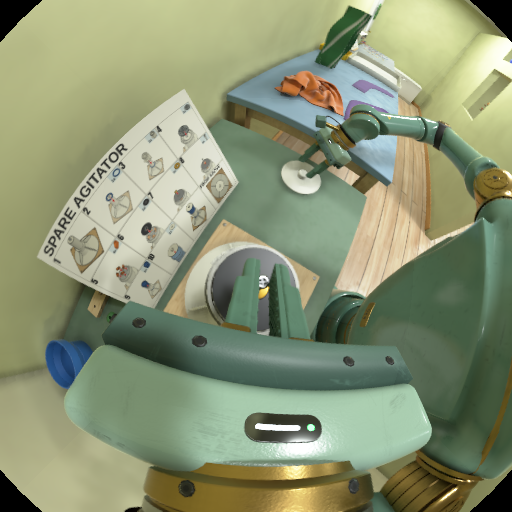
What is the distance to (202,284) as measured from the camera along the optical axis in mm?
436

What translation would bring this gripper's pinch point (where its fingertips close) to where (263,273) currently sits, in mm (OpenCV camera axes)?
(1, 5, 52)

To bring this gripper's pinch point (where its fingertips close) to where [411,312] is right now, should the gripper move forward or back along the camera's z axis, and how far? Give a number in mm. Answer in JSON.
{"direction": "forward", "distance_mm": 99}

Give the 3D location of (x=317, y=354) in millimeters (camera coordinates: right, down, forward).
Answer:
(21, 33, 59)

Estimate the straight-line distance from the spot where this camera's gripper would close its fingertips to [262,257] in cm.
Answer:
5.7

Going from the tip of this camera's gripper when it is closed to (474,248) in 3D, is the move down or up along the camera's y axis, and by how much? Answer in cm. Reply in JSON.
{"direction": "up", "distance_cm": 2.3}

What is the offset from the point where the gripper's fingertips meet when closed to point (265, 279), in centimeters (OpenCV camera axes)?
(0.1, 0.5, -0.2)

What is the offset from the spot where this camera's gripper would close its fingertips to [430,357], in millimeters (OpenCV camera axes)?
(219, 119, 14)

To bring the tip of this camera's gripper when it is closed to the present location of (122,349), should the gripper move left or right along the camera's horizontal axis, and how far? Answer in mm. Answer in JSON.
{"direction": "left", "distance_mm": 46}

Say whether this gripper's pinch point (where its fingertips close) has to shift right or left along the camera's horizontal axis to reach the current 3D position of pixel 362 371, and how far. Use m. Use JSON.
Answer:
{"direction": "right", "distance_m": 0.030}

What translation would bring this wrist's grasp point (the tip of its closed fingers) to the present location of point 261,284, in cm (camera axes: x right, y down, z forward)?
(-0.2, 0.9, -0.3)

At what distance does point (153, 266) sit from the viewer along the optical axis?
404 mm

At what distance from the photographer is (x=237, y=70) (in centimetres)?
49.2

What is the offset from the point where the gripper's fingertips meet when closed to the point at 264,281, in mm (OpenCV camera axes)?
(0, 7, 0)

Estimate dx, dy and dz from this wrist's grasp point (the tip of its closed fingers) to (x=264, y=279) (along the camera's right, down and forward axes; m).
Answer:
(0.000, 0.005, -0.002)

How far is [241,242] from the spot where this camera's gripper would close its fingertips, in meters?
0.34

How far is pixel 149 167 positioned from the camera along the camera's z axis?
32.1cm
